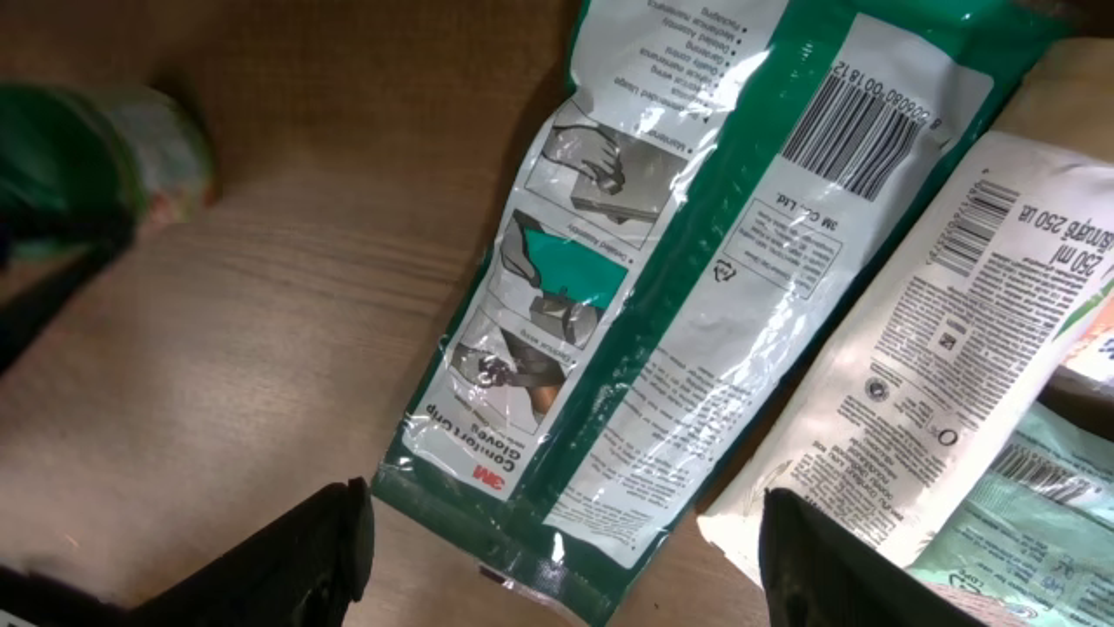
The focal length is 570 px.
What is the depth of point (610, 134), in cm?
20.1
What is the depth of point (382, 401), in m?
0.302
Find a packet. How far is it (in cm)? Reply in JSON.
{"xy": [763, 129], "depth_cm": 18.7}
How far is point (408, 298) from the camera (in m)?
0.277
